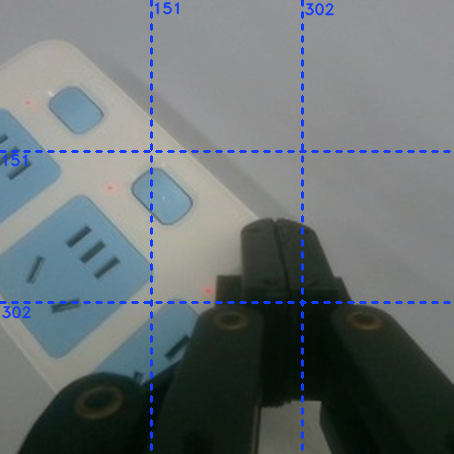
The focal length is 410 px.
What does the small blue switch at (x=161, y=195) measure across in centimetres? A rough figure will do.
1
